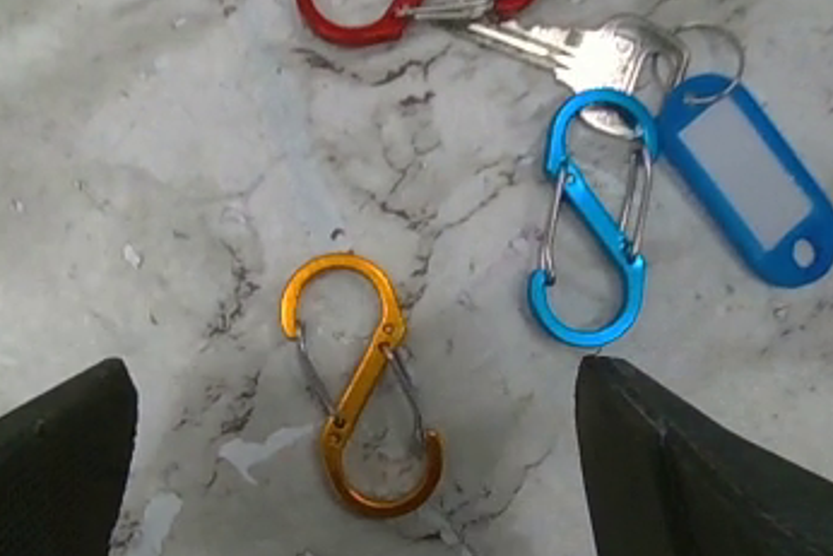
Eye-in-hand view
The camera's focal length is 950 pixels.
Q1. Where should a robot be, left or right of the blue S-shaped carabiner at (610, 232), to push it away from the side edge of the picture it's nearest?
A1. right

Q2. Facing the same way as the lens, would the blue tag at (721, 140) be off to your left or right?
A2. right

